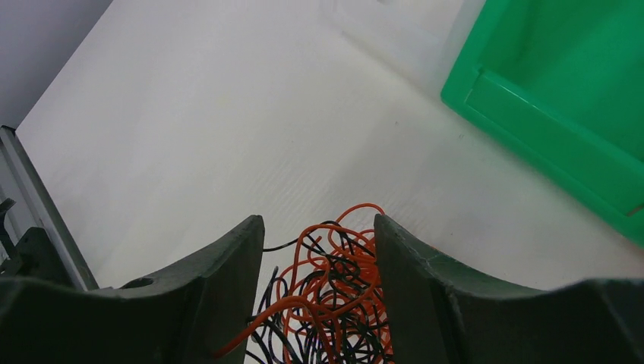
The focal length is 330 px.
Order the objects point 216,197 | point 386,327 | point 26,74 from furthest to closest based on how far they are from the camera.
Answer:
point 26,74 > point 216,197 > point 386,327

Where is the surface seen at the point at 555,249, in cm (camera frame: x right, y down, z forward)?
(12.7, 3.6, 17.5)

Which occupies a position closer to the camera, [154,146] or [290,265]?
[290,265]

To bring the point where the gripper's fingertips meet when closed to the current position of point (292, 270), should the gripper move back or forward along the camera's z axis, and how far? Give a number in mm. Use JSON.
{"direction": "forward", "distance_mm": 76}

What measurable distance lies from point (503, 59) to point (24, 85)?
1.923 feet

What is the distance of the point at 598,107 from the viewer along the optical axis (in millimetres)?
184

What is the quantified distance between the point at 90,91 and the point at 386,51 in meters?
0.36

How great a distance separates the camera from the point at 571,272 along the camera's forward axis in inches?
6.68

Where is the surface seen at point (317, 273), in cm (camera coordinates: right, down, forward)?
(-0.2, 5.9, 21.6)

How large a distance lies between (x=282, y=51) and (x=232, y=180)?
124mm

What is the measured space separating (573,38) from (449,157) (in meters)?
0.10

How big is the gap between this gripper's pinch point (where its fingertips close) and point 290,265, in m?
0.09

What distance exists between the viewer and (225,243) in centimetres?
10.6

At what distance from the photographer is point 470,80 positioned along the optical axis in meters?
0.17

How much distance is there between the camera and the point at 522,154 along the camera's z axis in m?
0.17

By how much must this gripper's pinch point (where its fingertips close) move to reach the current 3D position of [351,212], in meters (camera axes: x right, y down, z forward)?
(0.023, 0.003, 0.076)

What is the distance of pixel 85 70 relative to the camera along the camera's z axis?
41.2 cm

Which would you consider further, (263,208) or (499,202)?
(263,208)

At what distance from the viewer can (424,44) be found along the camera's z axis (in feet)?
0.63

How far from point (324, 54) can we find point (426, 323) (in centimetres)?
24.2

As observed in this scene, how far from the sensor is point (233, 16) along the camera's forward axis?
0.33 m

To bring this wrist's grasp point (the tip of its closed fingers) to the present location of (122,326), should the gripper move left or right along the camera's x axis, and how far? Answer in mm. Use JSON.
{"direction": "left", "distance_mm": 28}

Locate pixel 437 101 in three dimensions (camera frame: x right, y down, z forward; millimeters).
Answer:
(80, -56, 223)

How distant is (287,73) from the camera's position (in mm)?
282

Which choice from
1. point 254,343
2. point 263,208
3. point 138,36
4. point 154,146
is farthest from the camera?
point 138,36

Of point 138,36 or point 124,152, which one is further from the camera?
point 138,36

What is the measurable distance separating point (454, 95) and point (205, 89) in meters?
0.23
